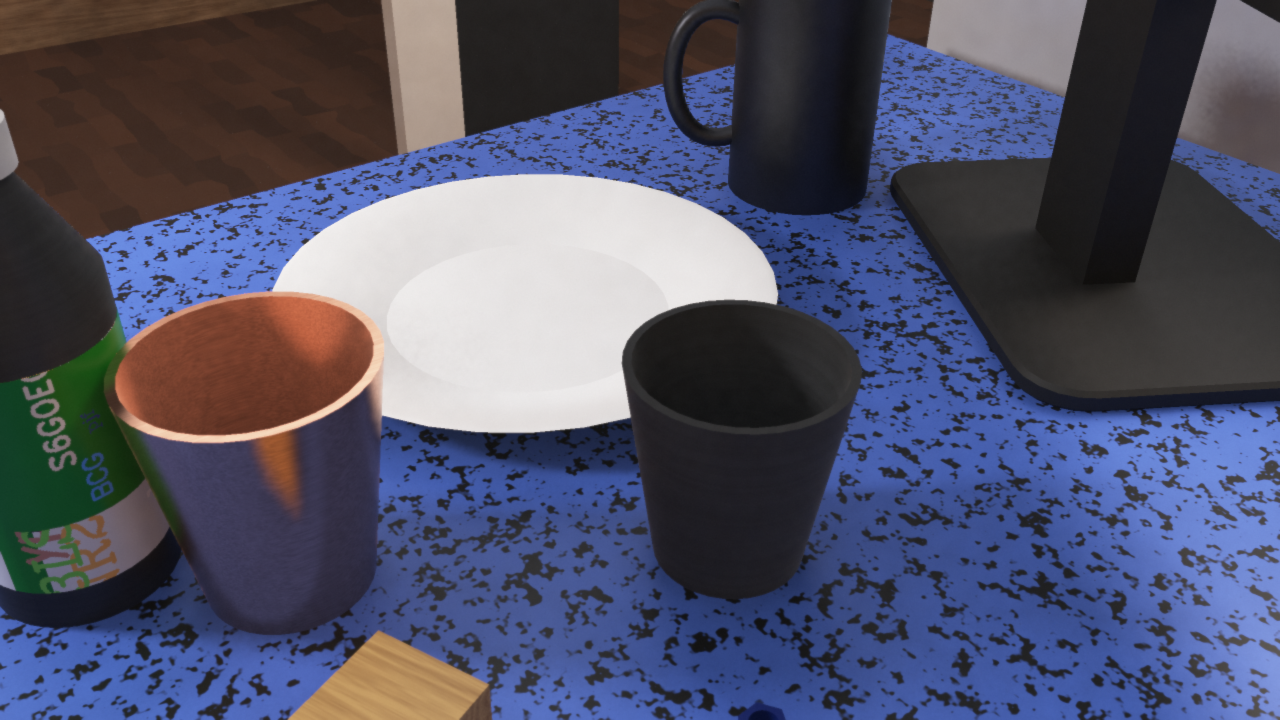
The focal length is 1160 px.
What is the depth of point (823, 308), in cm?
52.6
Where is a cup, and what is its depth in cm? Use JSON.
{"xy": [272, 489], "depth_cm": 31.9}
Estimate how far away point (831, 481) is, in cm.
42.5
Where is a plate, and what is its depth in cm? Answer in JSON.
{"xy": [522, 292], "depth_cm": 52.6}
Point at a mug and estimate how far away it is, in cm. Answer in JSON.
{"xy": [792, 98], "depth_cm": 56.9}
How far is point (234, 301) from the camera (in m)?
0.363
